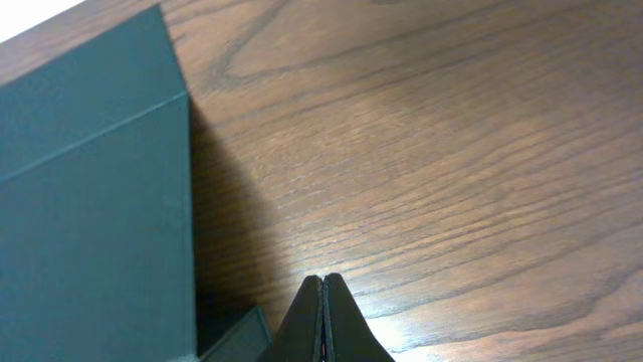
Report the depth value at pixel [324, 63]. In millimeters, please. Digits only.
230
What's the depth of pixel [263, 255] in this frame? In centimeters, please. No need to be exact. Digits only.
24
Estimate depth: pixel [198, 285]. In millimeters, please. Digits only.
247
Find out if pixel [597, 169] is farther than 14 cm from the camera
yes
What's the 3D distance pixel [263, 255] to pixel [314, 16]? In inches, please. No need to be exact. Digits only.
7
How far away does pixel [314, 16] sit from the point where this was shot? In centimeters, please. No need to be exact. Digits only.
23
